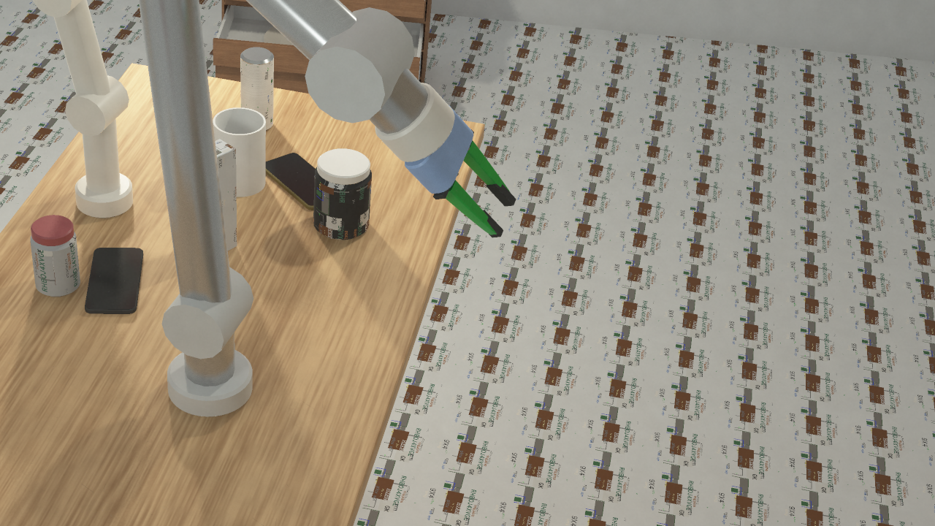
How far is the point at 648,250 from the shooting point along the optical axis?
380.0 centimetres

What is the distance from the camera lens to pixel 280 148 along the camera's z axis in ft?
7.718

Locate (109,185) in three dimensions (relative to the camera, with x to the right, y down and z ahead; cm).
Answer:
(-53.0, -11.4, 214.6)

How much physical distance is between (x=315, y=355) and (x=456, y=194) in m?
0.518

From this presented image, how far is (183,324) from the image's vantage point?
176.6 centimetres

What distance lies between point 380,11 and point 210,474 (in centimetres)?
64.2

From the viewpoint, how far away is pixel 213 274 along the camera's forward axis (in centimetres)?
174.0

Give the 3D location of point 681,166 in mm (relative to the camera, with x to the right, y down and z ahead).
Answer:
(612, -276, 4142)

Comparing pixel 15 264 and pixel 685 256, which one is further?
pixel 685 256

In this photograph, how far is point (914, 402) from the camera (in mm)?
3407

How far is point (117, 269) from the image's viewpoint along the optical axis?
6.733 feet

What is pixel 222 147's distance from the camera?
6.660 ft

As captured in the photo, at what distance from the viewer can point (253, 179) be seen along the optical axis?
7.298ft

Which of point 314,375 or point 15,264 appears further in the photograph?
point 15,264

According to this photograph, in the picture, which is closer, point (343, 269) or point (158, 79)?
point (158, 79)

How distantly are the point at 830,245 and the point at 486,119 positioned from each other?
41.52 inches

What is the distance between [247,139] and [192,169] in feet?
1.747
